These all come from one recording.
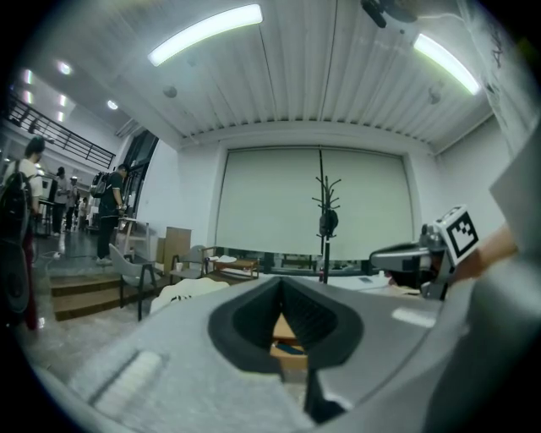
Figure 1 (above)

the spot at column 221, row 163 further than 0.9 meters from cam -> Yep
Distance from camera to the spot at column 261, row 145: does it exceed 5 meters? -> Nope
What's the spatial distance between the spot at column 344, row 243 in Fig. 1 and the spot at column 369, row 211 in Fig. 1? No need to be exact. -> The distance is about 0.7 meters.
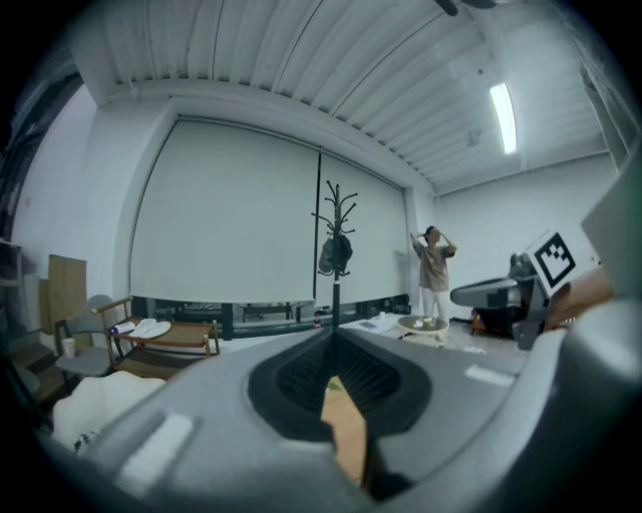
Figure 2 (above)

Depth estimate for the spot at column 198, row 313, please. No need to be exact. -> Roughly 1.2 meters.
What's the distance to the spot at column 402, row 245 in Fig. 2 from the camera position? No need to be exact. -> Estimated at 2.4 meters.
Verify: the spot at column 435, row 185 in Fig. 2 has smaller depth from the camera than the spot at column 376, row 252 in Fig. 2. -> Nope
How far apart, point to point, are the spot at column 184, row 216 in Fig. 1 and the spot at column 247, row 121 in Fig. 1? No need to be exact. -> Roughly 2.0 meters.
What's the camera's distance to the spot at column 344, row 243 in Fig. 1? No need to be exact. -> Maybe 1.8 meters.
